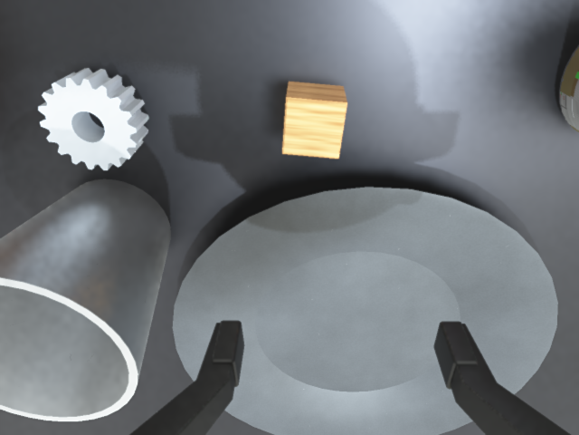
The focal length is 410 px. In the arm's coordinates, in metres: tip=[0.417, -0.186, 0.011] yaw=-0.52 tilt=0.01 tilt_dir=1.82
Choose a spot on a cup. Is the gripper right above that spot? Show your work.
Cup: pixel (97, 277)
Where the gripper would land: (330, 222)
Error right in the picture ≈ -0.081 m
Error up in the picture ≈ 0.015 m, after correcting for the viewing angle (in raw pixels, the point is below the landing spot)
Picture right, in the arm's axes = (cos(yaw), sin(yaw)) = (cos(-0.52), sin(-0.52)) = (0.868, -0.497)
Picture up, in the arm's axes = (-sin(yaw), cos(yaw)) = (0.497, 0.868)
Move = error right × picture right + error up × picture up = -0.081 × (0.868, -0.497) + 0.015 × (0.497, 0.868) = (-0.063, 0.053) m
Goal = tip + move = (0.417, -0.186) + (-0.063, 0.053) = (0.354, -0.133) m
Distance to move = √((-0.063)² + 0.053²) = 0.082 m
Lined up (within 0.02 m)? 0.082 ≥ 0.02, so no
